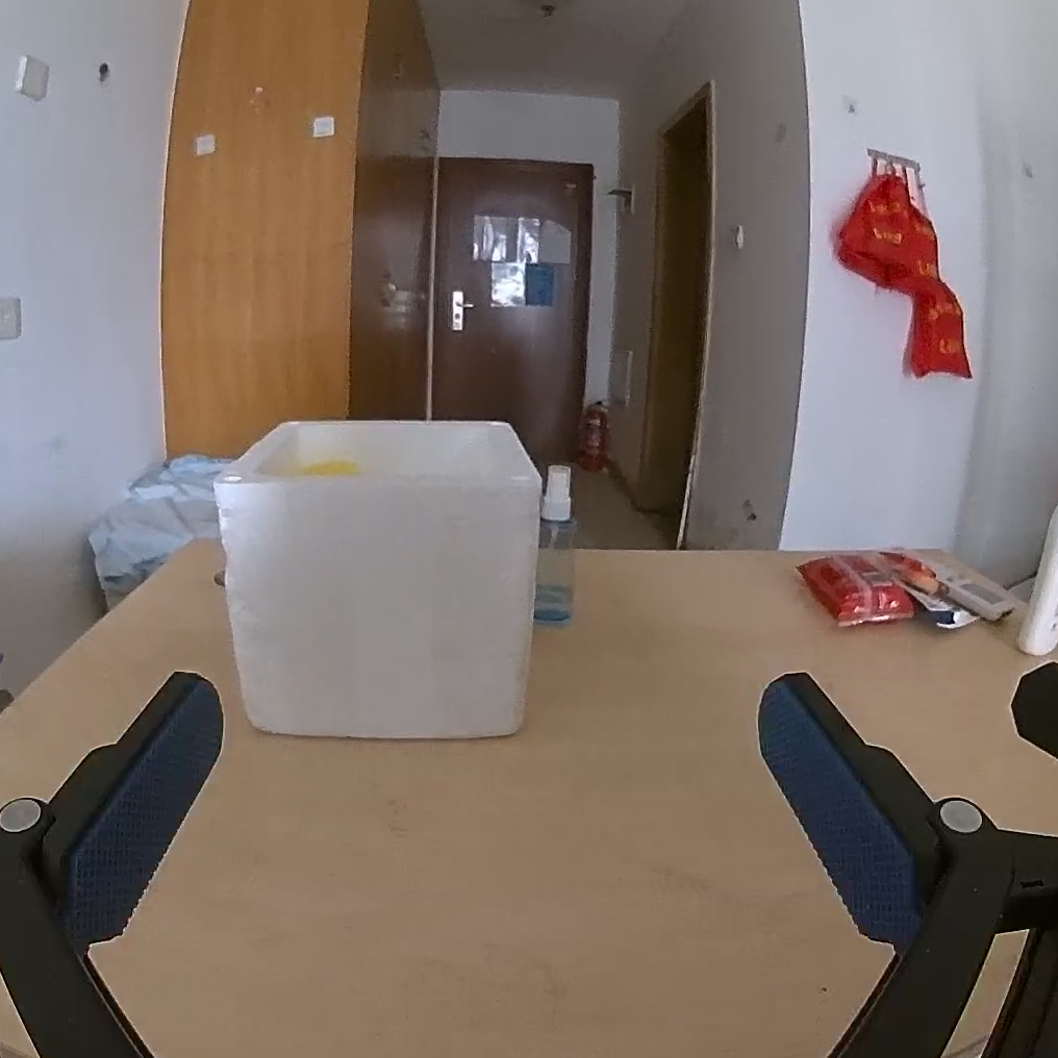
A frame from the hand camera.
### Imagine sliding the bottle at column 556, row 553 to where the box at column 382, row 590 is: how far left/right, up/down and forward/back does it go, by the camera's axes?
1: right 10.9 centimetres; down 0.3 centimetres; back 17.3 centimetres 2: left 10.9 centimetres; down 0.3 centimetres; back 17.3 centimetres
2: left 10.9 centimetres; down 0.3 centimetres; back 17.3 centimetres

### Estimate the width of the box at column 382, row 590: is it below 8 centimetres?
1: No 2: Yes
1: No

